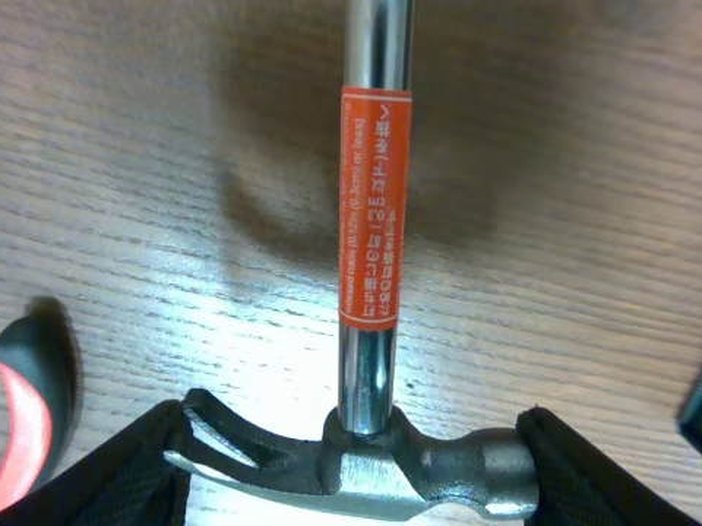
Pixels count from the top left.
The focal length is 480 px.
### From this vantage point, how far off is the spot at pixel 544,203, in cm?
approximately 12.3 cm

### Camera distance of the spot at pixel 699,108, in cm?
approximately 11.7 cm

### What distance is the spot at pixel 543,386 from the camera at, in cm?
approximately 14.1 cm

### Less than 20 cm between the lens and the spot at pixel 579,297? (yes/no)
yes

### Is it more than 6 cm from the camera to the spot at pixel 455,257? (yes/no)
yes

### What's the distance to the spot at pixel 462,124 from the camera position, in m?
approximately 0.116 m

